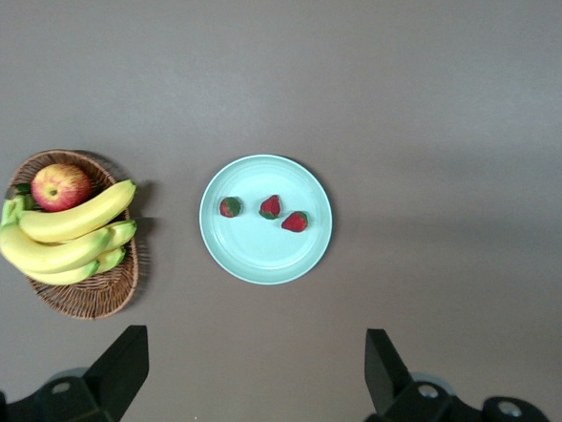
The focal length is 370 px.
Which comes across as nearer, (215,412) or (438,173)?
(438,173)

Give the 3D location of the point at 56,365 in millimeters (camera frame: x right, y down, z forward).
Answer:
(-415, 285, 678)

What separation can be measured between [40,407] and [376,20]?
54.2 centimetres

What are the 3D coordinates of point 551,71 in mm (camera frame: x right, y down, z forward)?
(360, -186, 488)

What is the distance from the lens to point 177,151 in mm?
566

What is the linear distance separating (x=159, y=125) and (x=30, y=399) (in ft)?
1.65

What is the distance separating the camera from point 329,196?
0.55 metres

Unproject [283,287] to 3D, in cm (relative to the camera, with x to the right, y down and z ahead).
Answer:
(0.5, 12.3, 59.4)

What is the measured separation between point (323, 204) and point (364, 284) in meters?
0.15

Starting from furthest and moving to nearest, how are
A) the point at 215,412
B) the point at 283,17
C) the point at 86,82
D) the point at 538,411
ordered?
the point at 215,412 → the point at 86,82 → the point at 283,17 → the point at 538,411

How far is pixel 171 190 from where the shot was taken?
581 millimetres

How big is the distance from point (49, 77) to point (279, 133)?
367 millimetres

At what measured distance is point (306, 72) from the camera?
52.1 cm

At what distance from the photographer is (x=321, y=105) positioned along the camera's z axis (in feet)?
1.73

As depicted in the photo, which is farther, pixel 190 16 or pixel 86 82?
pixel 86 82

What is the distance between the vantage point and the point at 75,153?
0.55m

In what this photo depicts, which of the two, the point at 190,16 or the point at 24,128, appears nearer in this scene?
the point at 190,16

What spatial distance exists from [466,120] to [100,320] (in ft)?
2.20

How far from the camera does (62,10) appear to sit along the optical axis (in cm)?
54.1

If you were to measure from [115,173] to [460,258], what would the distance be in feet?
1.80

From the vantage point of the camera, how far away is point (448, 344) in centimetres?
58.4

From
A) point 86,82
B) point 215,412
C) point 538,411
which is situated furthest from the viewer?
point 215,412

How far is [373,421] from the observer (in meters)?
0.09
